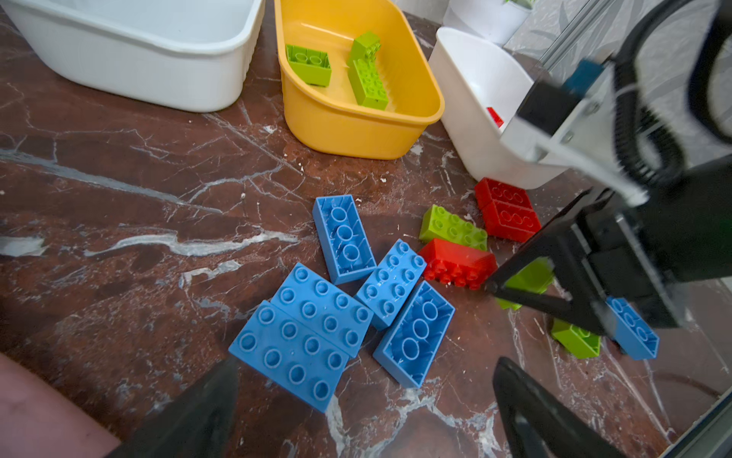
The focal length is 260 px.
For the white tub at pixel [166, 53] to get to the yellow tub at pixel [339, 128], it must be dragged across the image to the right.
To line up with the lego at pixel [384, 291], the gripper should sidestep right.
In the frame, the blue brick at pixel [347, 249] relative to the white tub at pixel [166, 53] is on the right.
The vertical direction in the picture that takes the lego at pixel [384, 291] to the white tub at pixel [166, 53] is up.
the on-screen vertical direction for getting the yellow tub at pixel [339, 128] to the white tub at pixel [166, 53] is up
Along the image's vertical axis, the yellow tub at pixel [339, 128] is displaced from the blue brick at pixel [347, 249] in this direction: up.
